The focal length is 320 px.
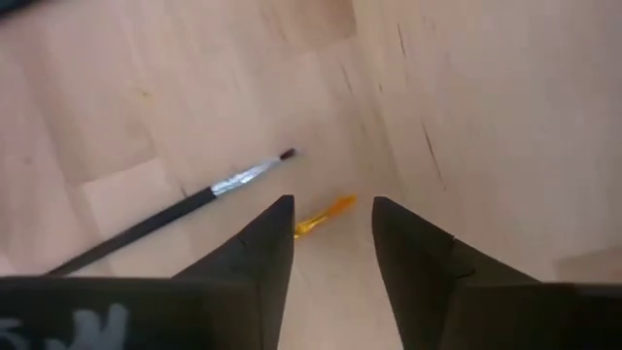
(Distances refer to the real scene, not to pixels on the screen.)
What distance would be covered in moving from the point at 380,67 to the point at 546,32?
0.058 metres

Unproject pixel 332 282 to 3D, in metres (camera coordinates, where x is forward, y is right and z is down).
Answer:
(0.130, 0.010, 0.043)

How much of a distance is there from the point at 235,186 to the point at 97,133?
0.214 ft

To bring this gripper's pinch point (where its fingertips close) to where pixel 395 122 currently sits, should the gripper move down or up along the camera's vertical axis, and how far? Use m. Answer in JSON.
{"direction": "up", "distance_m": 0.039}

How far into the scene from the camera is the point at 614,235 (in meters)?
0.114

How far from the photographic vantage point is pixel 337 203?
0.411 feet

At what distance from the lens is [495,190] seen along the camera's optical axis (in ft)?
0.385

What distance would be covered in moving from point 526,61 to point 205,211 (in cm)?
13.4

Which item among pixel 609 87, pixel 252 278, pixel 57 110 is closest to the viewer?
pixel 252 278

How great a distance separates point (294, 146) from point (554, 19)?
3.98 inches

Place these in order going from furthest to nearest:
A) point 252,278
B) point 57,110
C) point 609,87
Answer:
point 57,110 → point 609,87 → point 252,278

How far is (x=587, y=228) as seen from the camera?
115mm

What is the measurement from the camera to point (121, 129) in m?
0.133

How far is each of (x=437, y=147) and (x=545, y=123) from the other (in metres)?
0.038

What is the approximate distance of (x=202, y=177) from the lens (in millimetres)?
131

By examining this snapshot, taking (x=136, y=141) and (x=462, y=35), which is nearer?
(x=462, y=35)

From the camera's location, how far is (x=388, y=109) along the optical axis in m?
0.119

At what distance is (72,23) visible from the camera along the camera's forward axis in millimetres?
130

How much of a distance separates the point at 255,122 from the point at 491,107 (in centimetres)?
8.8

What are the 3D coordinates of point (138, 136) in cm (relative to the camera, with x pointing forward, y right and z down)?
(13.3, -7.2, -1.7)

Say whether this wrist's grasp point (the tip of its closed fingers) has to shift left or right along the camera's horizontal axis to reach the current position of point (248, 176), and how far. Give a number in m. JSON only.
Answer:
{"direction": "left", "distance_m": 0.035}

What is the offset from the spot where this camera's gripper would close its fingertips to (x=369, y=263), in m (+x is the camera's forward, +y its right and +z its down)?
(0.018, 0.014, 0.016)

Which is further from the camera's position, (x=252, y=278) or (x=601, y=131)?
(x=601, y=131)

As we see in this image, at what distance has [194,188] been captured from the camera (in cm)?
13.2

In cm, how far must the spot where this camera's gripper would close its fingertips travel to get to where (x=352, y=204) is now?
1.9

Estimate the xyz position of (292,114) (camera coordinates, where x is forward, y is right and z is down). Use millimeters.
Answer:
(123, -6, -24)

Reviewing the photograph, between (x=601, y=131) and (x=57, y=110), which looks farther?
(x=57, y=110)
